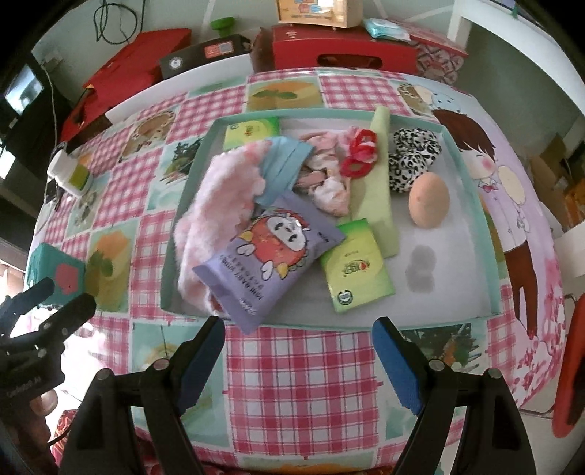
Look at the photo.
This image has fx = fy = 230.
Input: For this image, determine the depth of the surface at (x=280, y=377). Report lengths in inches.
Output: approximately 6.2in
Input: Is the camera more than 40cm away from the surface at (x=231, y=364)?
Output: no
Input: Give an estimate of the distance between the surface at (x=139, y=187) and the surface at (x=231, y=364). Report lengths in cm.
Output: approximately 25.6cm
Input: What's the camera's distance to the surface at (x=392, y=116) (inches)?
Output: approximately 8.0in
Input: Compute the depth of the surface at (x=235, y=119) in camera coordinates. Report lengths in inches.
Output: approximately 8.8in
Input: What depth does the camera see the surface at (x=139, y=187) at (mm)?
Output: approximately 241mm
